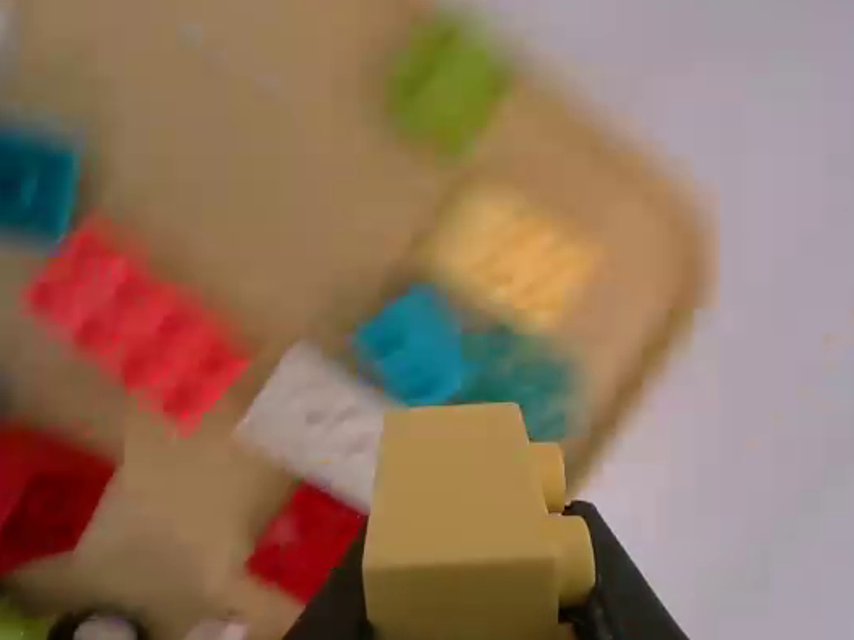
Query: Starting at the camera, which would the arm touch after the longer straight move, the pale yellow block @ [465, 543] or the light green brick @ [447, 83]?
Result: The light green brick.
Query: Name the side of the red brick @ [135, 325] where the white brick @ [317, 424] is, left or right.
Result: Right.
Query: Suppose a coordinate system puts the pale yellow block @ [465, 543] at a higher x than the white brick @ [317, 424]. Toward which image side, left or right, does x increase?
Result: Right.
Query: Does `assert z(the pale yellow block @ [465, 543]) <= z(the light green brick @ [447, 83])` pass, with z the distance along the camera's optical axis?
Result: Yes.
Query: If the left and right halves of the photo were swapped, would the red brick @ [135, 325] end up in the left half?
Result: No.
